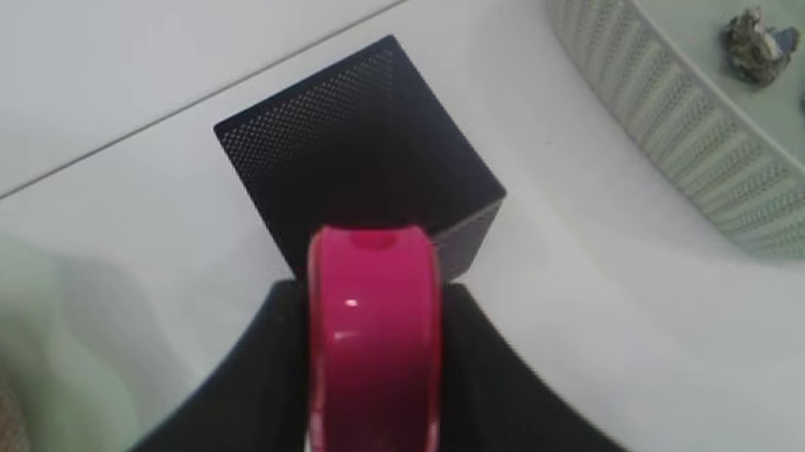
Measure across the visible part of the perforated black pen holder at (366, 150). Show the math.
Physical size ≈ 6.9 cm
Opposite edges: (271, 237), (460, 132)
Size in the image = √((460 - 271)² + (237 - 132)²) = 216 px
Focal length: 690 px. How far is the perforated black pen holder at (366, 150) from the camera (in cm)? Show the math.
Depth = focal length · physical size / size in the image = 690 · 6.9 / 216 = 22.0 cm
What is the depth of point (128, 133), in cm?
35.1
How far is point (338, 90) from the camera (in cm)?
24.1
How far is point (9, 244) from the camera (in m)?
0.274
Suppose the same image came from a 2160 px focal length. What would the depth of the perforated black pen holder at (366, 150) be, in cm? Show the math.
Depth = focal length · physical size / size in the image = 2160 · 6.9 / 216 = 69.0 cm
